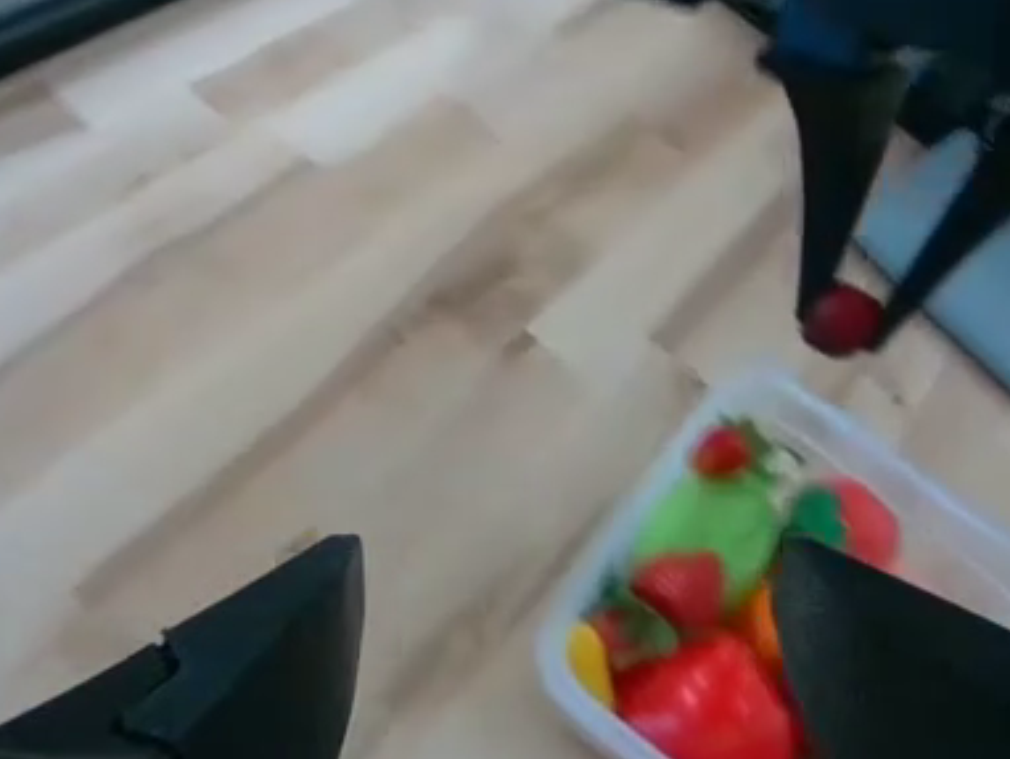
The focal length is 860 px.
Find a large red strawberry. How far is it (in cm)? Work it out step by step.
Position in the image: (678, 585)
Edges: (675, 557), (682, 630)
Span in the image = √((682 - 675)² + (630 - 557)²) = 73 px
True span ≈ 2.6 cm
Depth = focal length · true span / span in the image = 860 · 2.6 / 73 = 30.6 cm
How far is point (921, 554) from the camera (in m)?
0.363
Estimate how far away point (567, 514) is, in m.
0.376
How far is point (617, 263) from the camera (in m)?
0.454
